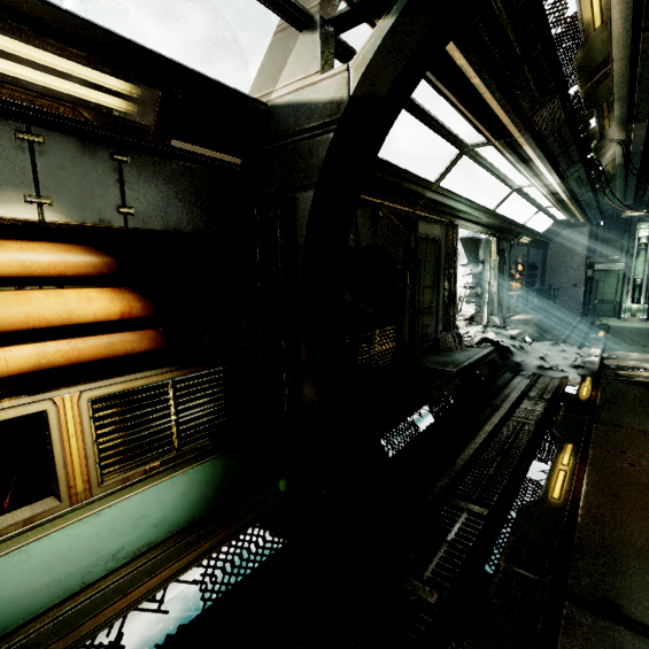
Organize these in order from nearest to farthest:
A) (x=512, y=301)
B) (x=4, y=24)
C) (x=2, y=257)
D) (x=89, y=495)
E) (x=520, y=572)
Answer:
(x=4, y=24)
(x=2, y=257)
(x=520, y=572)
(x=89, y=495)
(x=512, y=301)

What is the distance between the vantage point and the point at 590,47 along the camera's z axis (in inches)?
163

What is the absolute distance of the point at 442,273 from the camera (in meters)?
7.90

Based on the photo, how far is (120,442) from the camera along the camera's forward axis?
3050 millimetres

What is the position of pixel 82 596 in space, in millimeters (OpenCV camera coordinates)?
(-1303, 1471, 1951)

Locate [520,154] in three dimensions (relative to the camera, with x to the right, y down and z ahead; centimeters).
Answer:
(328, -281, 617)

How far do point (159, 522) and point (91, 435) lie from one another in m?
0.82

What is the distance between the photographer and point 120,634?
1.92m

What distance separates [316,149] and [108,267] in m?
1.86

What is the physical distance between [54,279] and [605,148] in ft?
31.8

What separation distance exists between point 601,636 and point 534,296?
17349 millimetres

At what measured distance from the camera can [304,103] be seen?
3.04m

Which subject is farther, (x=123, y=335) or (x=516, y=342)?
(x=516, y=342)

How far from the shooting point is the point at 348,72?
2.76 meters

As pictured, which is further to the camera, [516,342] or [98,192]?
[516,342]

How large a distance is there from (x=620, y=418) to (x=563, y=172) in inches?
200

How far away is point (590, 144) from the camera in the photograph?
23.4ft

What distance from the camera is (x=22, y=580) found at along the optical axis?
207 centimetres

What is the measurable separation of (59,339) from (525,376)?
768 cm

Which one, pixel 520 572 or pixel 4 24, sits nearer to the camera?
pixel 4 24

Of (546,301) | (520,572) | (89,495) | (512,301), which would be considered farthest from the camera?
(546,301)

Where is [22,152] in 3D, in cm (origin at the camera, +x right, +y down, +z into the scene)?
(-187, -106, 235)

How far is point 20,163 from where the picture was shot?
2349 millimetres
